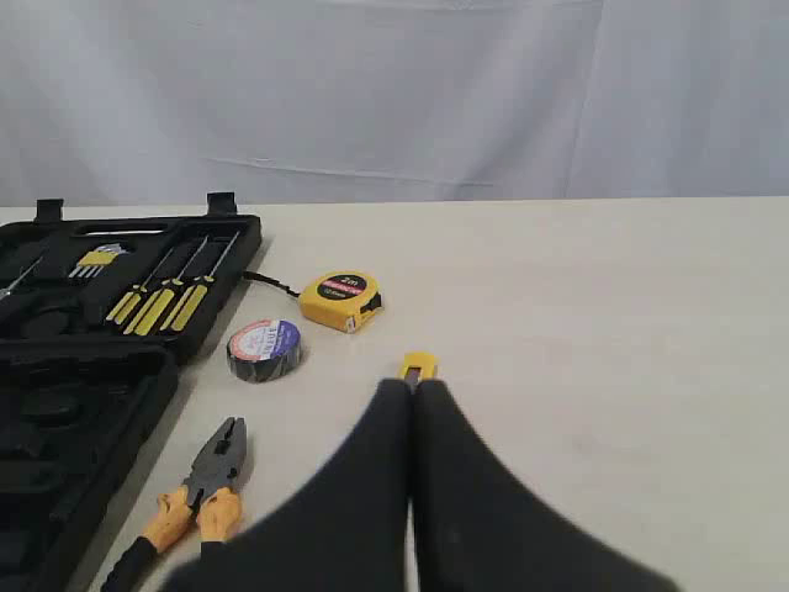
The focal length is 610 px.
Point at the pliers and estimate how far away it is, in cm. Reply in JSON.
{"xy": [206, 498], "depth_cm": 32.7}
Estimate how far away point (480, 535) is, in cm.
6.5
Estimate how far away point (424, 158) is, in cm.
109.1
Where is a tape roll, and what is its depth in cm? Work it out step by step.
Position in the image: (264, 350)
Opposite edges: (228, 362), (299, 339)
Size in the image = √((299 − 228)² + (362 − 339)²) = 75 px
True size ≈ 5.2 cm
Depth = focal length × true size / size in the image = 610 × 5.2 / 75 = 42.3 cm
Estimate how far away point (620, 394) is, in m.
0.402
